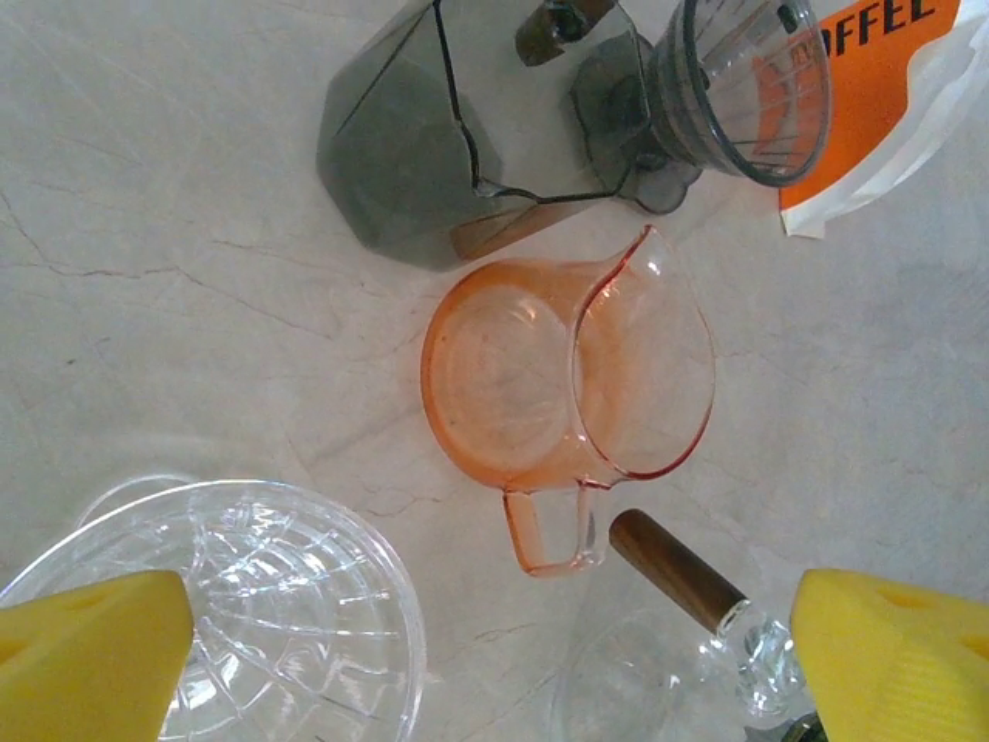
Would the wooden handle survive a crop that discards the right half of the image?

No

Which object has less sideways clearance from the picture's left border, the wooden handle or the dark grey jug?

The dark grey jug

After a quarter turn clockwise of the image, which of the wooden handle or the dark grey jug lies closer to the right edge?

The dark grey jug

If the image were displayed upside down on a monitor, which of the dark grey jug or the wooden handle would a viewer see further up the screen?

The wooden handle

